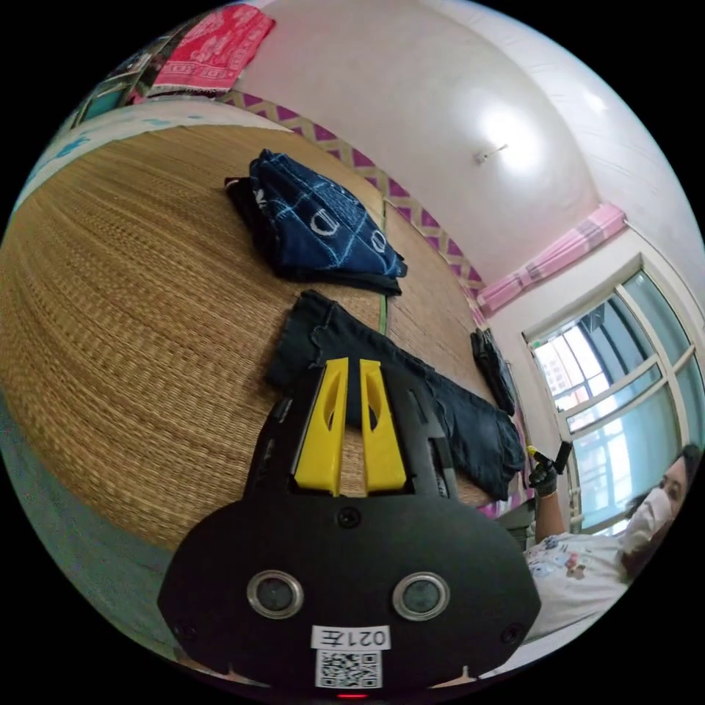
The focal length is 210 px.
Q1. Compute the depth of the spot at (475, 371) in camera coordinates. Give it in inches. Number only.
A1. 33.4

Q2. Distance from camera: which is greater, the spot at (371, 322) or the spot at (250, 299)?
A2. spot at (371, 322)

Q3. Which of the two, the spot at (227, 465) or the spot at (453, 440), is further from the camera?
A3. spot at (453, 440)

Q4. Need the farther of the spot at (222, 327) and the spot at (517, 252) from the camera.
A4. spot at (517, 252)

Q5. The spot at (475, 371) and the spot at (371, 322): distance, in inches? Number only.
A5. 26.4

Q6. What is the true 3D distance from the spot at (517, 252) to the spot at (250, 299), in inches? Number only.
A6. 111.7

